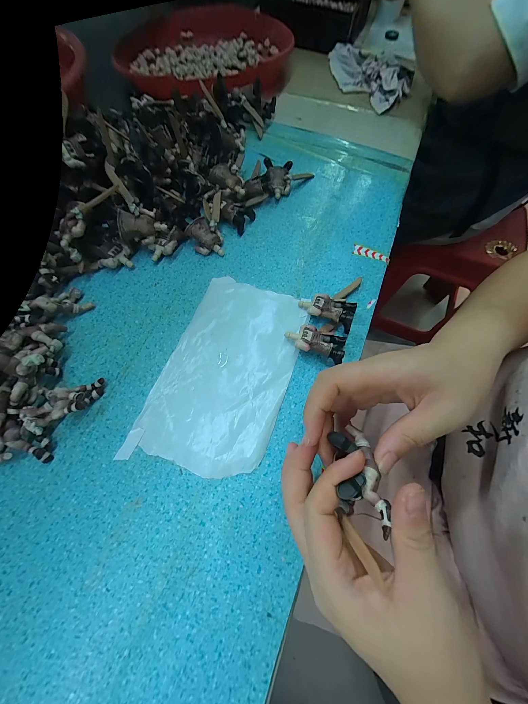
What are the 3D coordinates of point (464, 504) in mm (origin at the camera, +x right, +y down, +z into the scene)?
(173, 131, 224)

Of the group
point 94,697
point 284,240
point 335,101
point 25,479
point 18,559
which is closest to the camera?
point 94,697

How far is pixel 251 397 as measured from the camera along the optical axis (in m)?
0.245

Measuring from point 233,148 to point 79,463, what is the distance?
41.2 cm

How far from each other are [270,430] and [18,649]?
222 millimetres

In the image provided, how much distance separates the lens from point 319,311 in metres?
0.261

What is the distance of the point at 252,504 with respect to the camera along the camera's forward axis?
21.2 centimetres

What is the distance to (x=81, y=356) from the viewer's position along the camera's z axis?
0.823 ft

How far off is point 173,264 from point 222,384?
158mm

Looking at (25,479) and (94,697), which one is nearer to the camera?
(94,697)

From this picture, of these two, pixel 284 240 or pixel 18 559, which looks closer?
pixel 18 559

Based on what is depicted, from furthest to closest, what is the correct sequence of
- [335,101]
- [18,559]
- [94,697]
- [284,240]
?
[335,101], [284,240], [18,559], [94,697]

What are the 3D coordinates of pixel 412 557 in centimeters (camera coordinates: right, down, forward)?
(7.3, 10.1, 12.7)

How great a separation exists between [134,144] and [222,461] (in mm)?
337

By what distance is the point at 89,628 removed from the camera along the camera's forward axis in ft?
0.581

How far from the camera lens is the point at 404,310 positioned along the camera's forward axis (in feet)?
4.089

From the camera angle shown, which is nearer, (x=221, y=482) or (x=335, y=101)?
(x=221, y=482)

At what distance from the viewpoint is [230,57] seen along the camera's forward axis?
0.414 meters

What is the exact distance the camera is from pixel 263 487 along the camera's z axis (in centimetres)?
21.8

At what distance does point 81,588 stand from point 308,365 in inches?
9.85

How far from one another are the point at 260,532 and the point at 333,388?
5.43 inches

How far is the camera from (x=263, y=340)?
267 mm

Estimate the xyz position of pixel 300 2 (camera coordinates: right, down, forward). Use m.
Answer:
(0.063, -0.610, 0.440)
